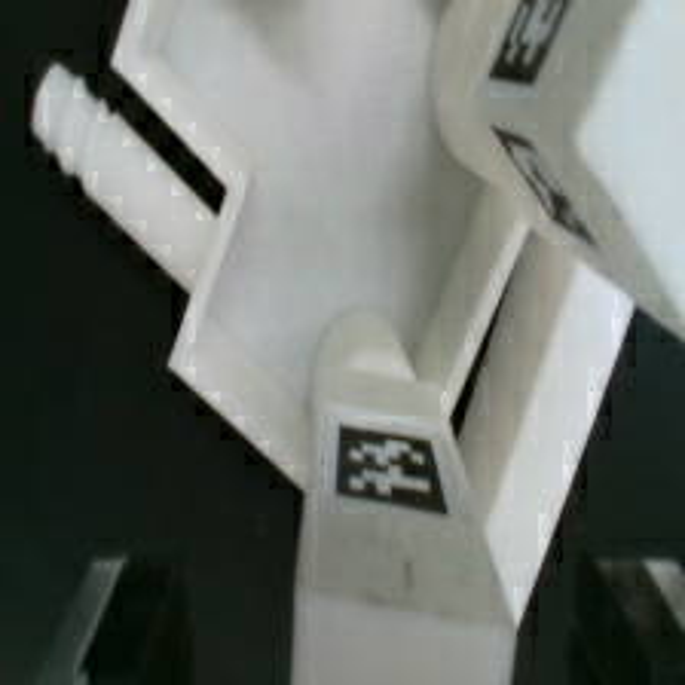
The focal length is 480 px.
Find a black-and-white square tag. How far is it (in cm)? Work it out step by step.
Pixel: (377, 466)
Opposite edges: (341, 461), (438, 478)
Size in pixels = sqrt((438 - 341)^2 + (478 - 461)^2) = 98 px
Actual size ≈ 1.8 cm
Distance = focal length * actual size / size in pixels = 480 * 1.8 / 98 = 8.8 cm
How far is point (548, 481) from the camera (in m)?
0.143
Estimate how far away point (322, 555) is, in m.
0.070
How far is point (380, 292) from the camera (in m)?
0.155
